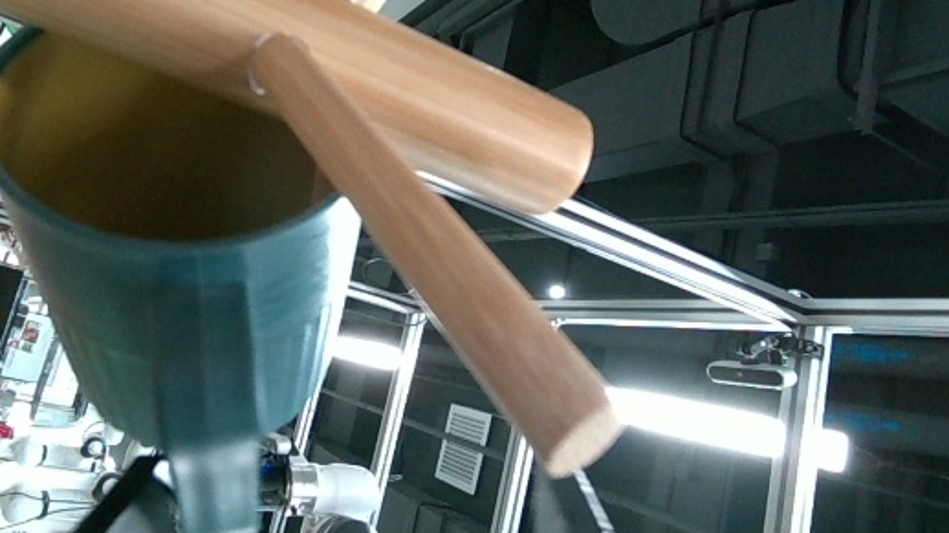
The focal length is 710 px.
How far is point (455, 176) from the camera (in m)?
0.138
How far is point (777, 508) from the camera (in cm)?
94.5
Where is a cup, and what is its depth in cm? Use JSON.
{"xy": [185, 259], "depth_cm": 9.7}
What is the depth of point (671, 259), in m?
0.895
